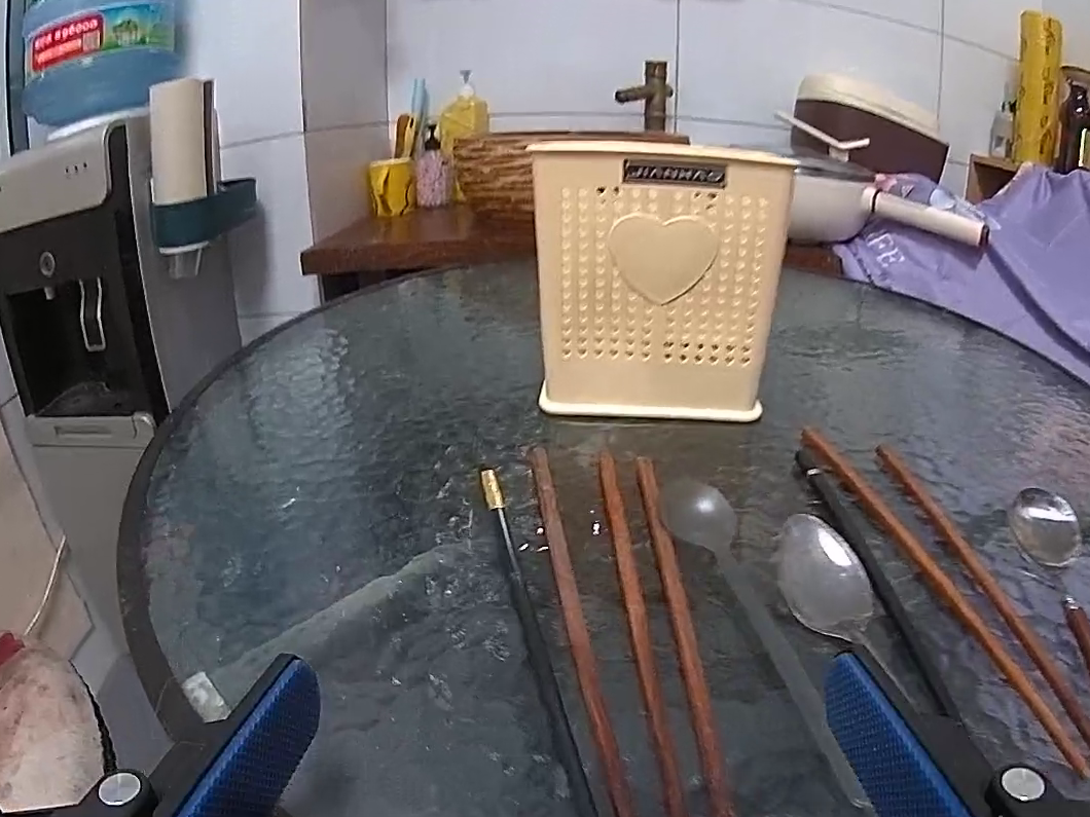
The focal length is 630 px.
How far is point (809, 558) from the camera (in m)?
0.230
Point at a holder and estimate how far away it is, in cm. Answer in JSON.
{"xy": [653, 287], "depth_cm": 32.9}
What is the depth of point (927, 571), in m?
0.244
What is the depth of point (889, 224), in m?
0.806
